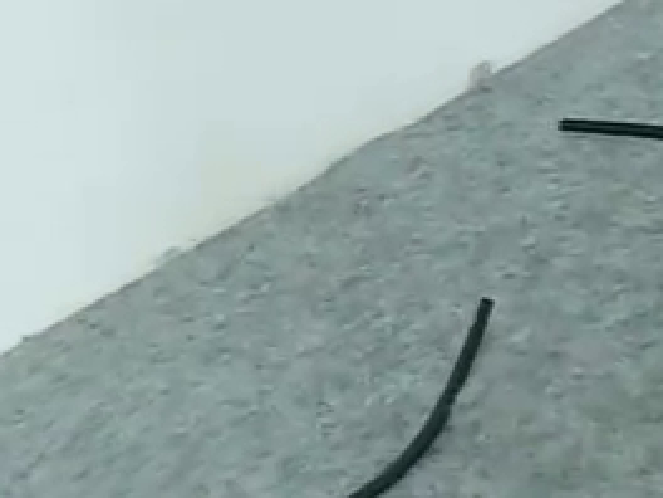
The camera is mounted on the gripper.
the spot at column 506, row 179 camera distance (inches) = 20
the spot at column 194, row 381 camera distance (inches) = 17
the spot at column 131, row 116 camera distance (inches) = 19
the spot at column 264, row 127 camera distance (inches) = 21
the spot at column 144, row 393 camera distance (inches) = 17
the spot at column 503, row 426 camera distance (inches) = 14
